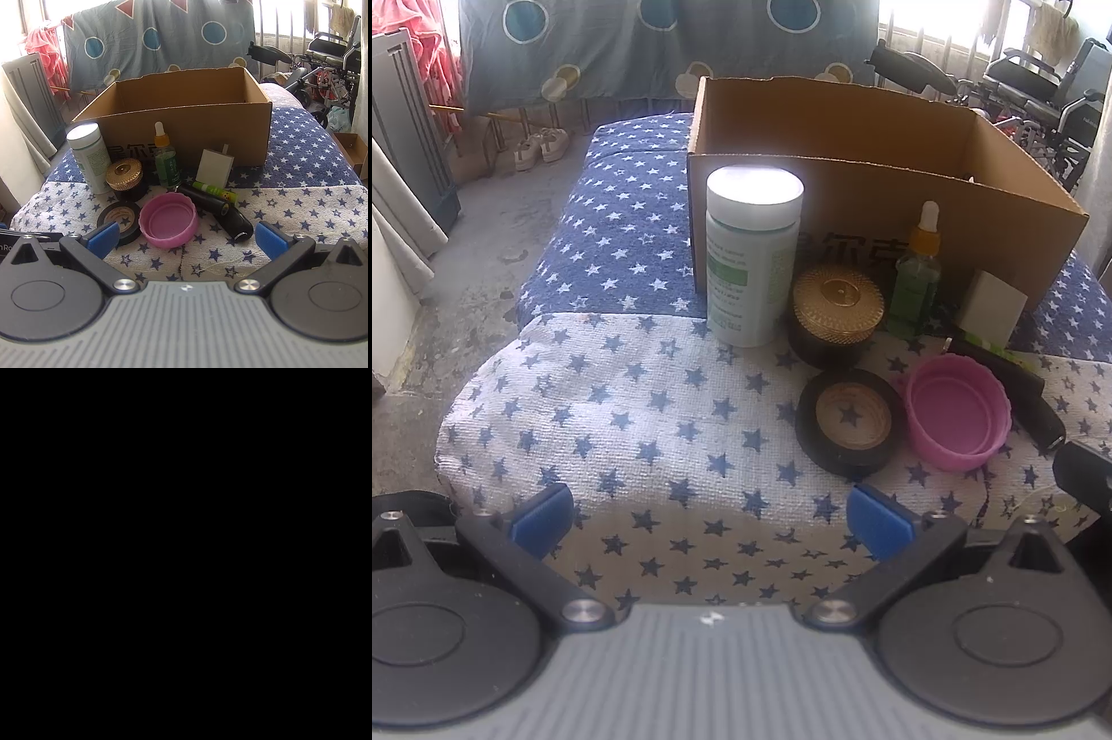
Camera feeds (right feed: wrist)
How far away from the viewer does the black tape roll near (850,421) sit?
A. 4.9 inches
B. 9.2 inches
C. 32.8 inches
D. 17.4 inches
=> B.
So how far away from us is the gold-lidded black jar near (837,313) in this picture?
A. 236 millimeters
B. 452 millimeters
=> A.
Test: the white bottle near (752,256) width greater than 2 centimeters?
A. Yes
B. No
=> A.
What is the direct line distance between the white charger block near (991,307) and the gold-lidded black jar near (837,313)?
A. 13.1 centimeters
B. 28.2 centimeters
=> A.
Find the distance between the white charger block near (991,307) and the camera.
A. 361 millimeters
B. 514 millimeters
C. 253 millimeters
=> C.
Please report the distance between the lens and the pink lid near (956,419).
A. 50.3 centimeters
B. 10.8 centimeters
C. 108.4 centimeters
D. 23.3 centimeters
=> D.
